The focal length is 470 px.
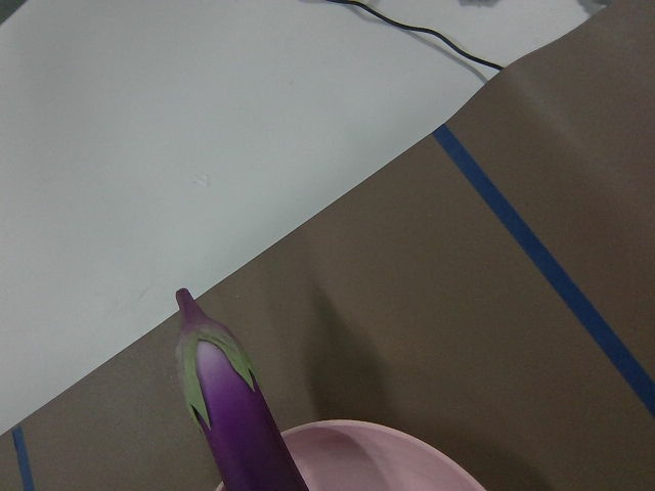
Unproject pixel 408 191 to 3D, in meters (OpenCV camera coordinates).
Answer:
(0.056, -0.038, 0.324)

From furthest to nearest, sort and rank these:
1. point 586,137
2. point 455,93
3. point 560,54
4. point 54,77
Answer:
point 54,77, point 455,93, point 560,54, point 586,137

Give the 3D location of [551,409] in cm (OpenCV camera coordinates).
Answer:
(12.5, 9.1, 26.5)

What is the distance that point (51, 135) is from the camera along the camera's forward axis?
461mm

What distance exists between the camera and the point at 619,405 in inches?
10.03

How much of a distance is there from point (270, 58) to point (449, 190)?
21.2 centimetres

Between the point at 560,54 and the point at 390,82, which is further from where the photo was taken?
the point at 390,82

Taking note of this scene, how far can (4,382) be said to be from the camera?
0.39 metres

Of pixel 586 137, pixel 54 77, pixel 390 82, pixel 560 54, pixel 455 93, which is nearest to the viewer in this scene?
pixel 586 137

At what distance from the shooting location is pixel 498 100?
1.047 ft

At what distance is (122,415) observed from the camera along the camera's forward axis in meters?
0.36

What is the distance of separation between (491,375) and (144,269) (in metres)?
0.28

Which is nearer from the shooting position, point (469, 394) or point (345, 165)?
point (469, 394)

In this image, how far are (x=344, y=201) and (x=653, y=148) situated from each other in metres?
0.19

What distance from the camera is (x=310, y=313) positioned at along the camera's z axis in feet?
1.07

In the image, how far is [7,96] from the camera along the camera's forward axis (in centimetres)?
49.2

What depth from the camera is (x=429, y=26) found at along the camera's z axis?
38.8 centimetres

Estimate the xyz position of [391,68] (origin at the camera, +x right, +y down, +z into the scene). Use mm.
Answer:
(52, -146, 386)

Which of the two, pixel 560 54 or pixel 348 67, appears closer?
pixel 560 54

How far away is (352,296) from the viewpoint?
0.32m

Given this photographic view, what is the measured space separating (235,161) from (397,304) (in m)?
0.19

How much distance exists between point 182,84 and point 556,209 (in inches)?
13.17

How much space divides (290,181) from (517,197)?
0.558 feet
